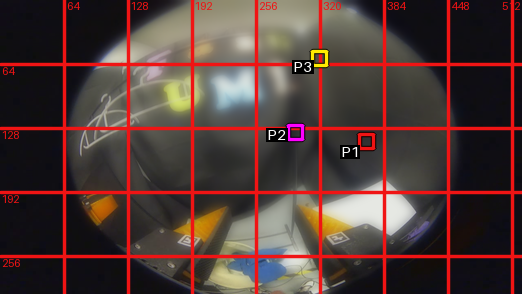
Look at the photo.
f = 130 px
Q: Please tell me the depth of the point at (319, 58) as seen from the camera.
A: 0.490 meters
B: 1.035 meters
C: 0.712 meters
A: C
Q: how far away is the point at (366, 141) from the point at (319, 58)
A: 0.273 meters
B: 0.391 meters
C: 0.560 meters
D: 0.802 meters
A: D
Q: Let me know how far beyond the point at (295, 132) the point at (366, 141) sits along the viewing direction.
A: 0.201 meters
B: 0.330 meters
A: A
